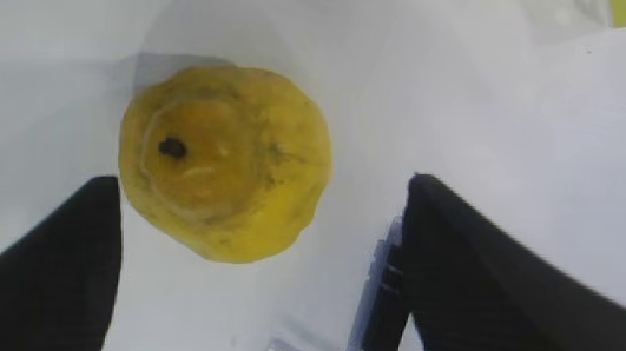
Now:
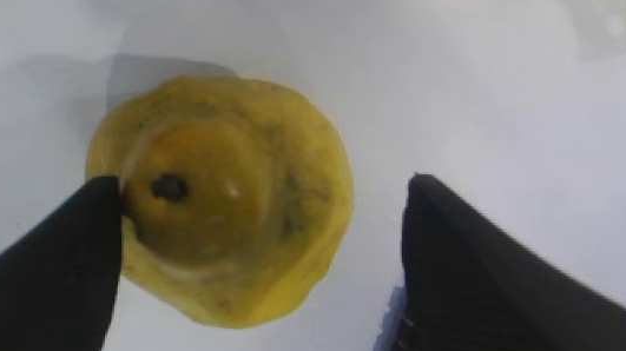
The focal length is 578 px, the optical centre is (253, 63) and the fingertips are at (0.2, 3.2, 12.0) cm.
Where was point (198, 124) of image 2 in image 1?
[198, 102]
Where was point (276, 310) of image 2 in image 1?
[269, 248]
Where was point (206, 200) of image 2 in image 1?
[201, 158]
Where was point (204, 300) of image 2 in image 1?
[209, 239]
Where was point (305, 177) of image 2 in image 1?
[286, 144]
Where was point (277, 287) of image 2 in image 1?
[267, 230]
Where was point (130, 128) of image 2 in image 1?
[150, 109]
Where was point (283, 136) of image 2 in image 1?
[268, 112]
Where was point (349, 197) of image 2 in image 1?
[327, 160]
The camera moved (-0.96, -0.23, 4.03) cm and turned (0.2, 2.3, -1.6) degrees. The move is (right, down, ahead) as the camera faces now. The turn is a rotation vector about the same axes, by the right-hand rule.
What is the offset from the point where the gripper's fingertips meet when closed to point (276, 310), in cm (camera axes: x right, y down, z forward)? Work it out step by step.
Same point in image 1: (269, 248)
Lens distortion: small
Without the rotation = (269, 248) rotated by (-0.2, -2.3, 1.6) degrees = (241, 250)
Disparity in y = 250 − 310 = -60 px
Pixels from centre = 250 − 63 = 187 px
Depth = (focal length × move down − pixels from centre × move ahead) ÷ disparity = (578 × (-0.23) − 187 × 4.03) ÷ (-60) = (-132.94 − 753.61) ÷ (-60) = -886.55 ÷ (-60) = 14.8 cm
Right of the camera = (x − centre x) × depth ÷ focal length = (276 − 253) × 14.8 ÷ 578 = 0.6 cm
Down from the camera = (y − centre y) × depth ÷ focal length = (310 − 63) × 14.8 ÷ 578 = 6.3 cm
From the fingertips = (right, down, depth) − fingertips = (0.6, 6.3, 14.8) − (0.2, 3.2, 12.0) = (0.4, 3.1, 2.8) cm
Between the fingers? no
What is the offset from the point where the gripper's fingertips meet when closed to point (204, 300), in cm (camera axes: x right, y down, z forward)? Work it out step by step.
Same point in image 1: (209, 239)
Lens distortion: small
Without the rotation = (209, 239) rotated by (-0.2, -2.3, 1.6) degrees = (181, 240)
Disparity in y = 240 − 300 = -60 px
Pixels from centre = 240 − 63 = 177 px
Depth = (focal length × move down − pixels from centre × move ahead) ÷ disparity = (578 × (-0.23) − 177 × 4.03) ÷ (-60) = (-132.94 − 713.31) ÷ (-60) = -846.25 ÷ (-60) = 14.1 cm
Right of the camera = (x − centre x) × depth ÷ focal length = (204 − 253) × 14.1 ÷ 578 = -1.2 cm
Down from the camera = (y − centre y) × depth ÷ focal length = (300 − 63) × 14.1 ÷ 578 = 5.8 cm
From the fingertips = (right, down, depth) − fingertips = (-1.2, 5.8, 14.1) − (0.2, 3.2, 12.0) = (-1.4, 2.6, 2.1) cm
Between the fingers? no
